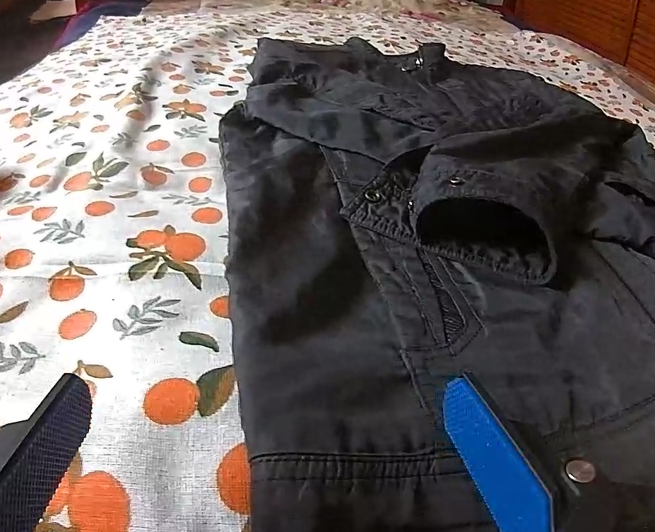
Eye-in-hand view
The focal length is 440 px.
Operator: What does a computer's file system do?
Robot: It organizes how files are stored, named and found on a storage device.
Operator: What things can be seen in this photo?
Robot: A dark jacket, a white cloth printed with oranges and leaves, two gripper fingers, and a reddish-brown wooden surface in the background.
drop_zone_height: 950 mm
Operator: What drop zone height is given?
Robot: The drop zone height given is 950 mm.
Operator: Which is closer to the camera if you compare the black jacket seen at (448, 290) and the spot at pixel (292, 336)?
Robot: the spot at pixel (292, 336)
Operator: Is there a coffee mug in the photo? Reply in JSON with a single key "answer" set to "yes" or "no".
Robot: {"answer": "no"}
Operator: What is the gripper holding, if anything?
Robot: Nothing
